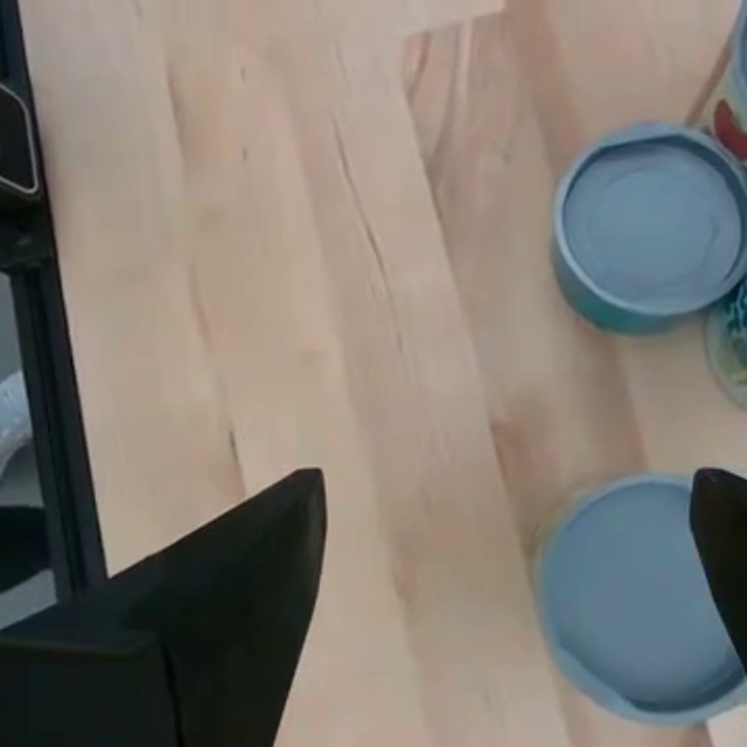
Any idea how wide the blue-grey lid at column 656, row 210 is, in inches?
Probably around 2.5 in.
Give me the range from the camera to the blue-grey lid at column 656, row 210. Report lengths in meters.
Its depth is about 0.220 m.
